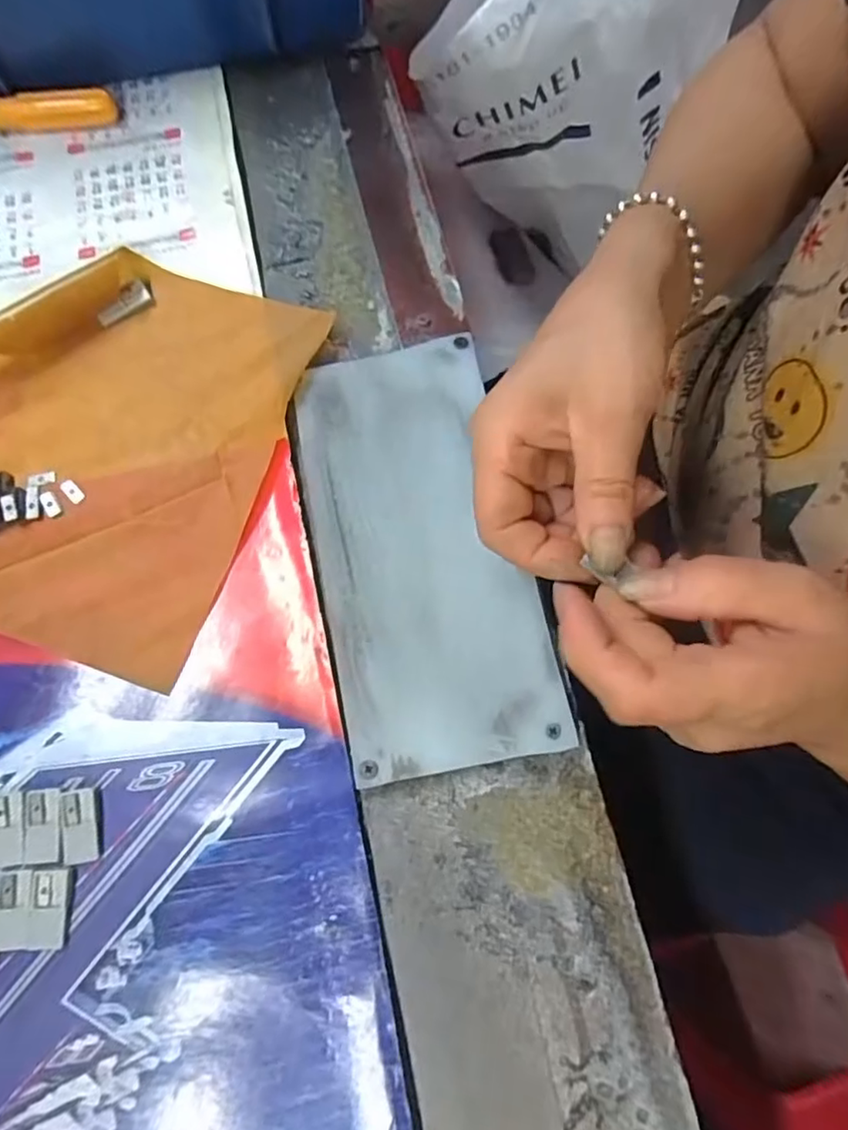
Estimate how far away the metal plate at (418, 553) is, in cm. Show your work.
Edges: (389, 352), (469, 769)
Physical size ≈ 19.3 cm
Size in pixels = √((469 − 389)² + (769 − 352)²) = 425 px
Focal length ≈ 590 px
Distance from the camera = focal length × physical size ÷ size in pixels = 590 × 19.3 ÷ 425 = 26.8 cm
